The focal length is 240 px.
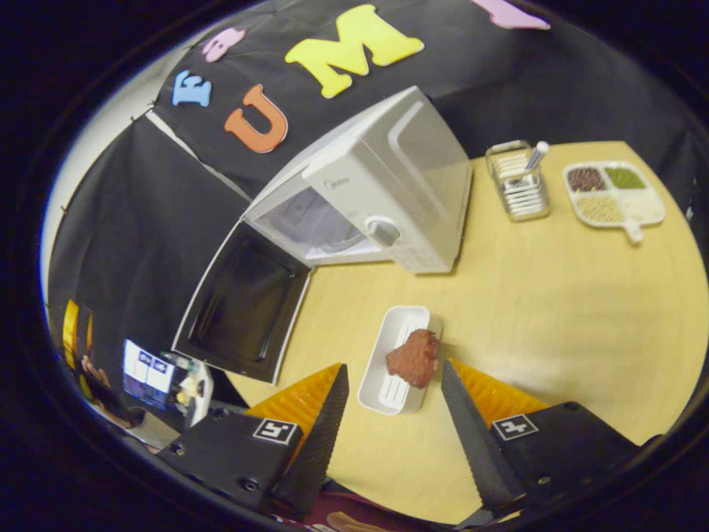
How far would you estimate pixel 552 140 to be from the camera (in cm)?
34.1

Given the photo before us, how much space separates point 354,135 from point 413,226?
13.2cm

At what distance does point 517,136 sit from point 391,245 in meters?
0.502

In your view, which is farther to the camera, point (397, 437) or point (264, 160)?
point (264, 160)

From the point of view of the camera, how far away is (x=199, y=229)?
3.195 ft

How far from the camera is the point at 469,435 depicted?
0.216 ft

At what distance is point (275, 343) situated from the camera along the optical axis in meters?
0.519

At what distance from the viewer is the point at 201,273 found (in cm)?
109.5

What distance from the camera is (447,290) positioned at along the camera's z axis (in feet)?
1.067

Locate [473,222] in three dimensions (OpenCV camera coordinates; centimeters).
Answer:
(20.2, -8.7, 36.1)

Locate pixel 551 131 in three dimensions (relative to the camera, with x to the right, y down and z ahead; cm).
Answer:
(45.6, -38.0, 32.2)

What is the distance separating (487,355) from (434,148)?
0.331m

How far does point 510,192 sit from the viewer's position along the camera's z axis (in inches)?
11.36

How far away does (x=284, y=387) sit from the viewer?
1.497ft

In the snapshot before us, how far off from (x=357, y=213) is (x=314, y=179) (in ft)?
0.223

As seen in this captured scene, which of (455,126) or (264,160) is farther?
(264,160)

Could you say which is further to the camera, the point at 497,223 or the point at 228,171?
the point at 228,171

